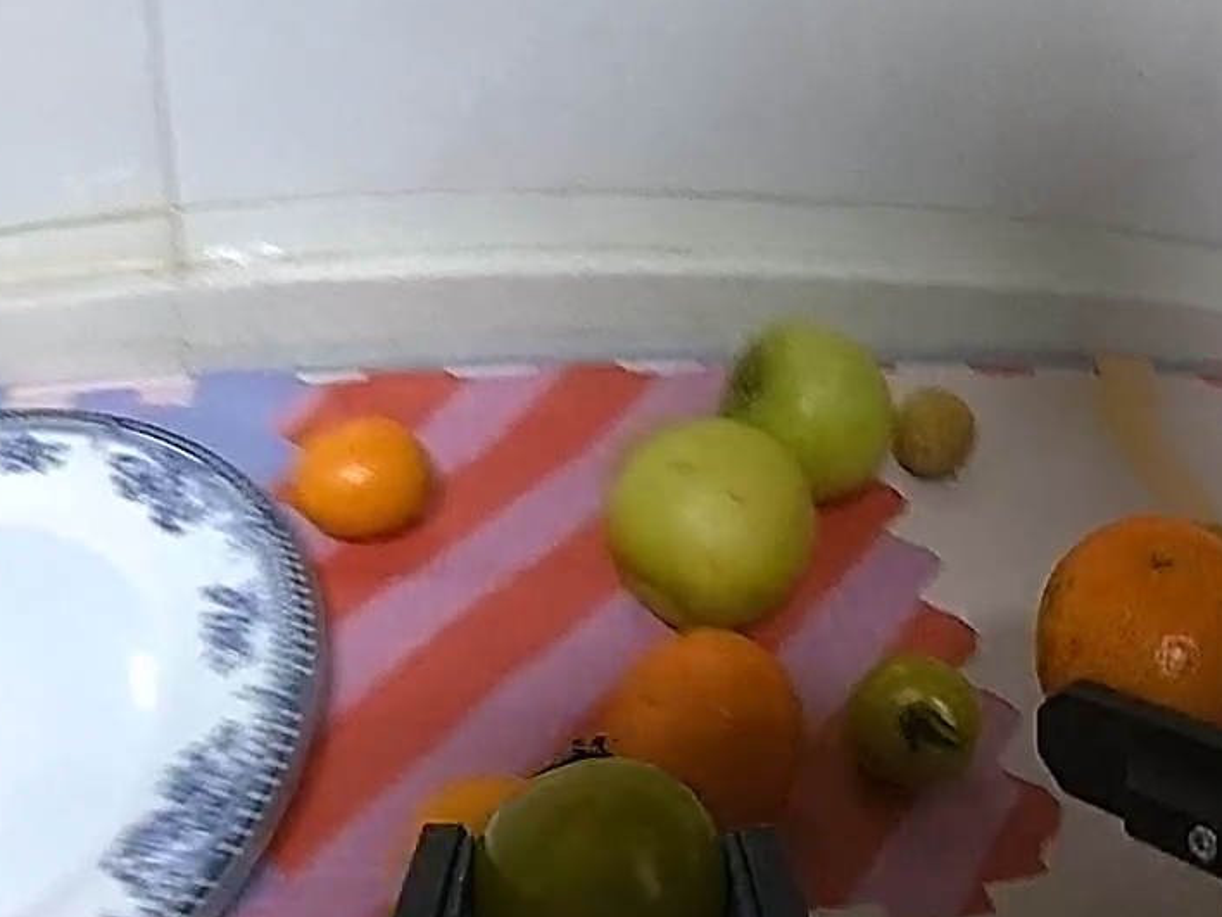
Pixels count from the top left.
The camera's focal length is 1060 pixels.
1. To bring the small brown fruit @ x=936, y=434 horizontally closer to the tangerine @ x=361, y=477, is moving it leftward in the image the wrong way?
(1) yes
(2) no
(2) no
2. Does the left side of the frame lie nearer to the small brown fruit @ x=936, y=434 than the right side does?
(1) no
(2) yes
(1) no
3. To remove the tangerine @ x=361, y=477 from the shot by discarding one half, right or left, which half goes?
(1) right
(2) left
(2) left
